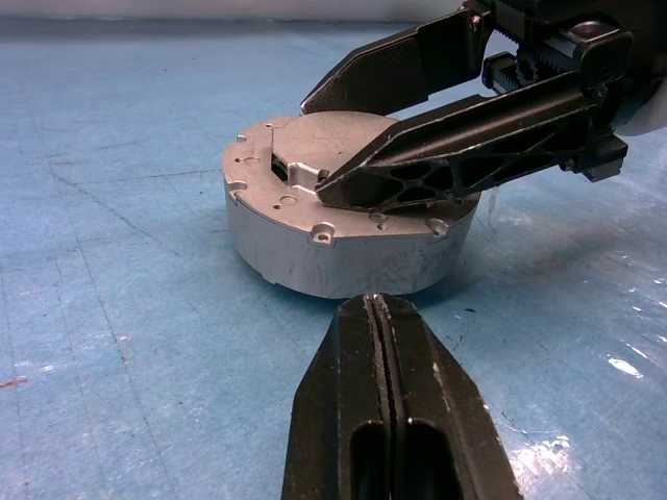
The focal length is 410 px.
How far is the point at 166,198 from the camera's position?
0.628 feet

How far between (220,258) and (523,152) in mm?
112

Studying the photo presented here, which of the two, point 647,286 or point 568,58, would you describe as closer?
point 568,58

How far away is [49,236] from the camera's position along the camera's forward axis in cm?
16.4

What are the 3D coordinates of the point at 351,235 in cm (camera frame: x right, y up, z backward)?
(0.5, 0.5, -12.2)

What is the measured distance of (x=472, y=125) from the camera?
109 millimetres

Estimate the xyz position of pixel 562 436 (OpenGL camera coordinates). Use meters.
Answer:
(0.067, -0.054, -0.119)

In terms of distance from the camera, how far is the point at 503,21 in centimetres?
13.9

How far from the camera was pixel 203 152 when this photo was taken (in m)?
0.234

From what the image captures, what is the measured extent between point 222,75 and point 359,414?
35.8 cm

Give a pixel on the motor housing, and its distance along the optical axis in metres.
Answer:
(314, 261), 0.129 metres

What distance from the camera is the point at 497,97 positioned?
0.107 metres

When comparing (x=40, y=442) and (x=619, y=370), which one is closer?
(x=40, y=442)

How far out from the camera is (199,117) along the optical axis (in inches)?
10.93

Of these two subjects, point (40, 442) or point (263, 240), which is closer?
point (40, 442)

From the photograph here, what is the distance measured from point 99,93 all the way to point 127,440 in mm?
284

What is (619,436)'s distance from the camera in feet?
0.400

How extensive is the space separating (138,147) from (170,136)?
2.2cm
